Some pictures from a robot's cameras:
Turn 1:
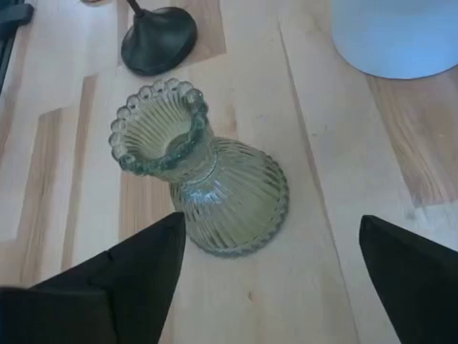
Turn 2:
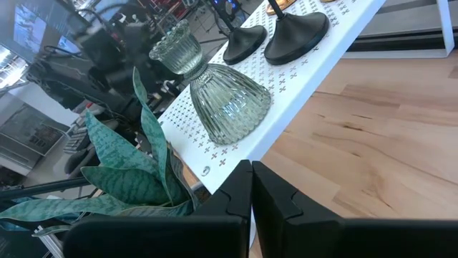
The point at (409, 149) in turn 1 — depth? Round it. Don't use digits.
seventeen centimetres
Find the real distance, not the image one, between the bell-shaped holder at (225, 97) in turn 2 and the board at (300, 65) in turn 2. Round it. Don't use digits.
eight centimetres
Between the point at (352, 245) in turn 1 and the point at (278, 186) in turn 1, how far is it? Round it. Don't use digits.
five centimetres
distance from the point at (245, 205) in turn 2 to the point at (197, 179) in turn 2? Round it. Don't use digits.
fifteen centimetres
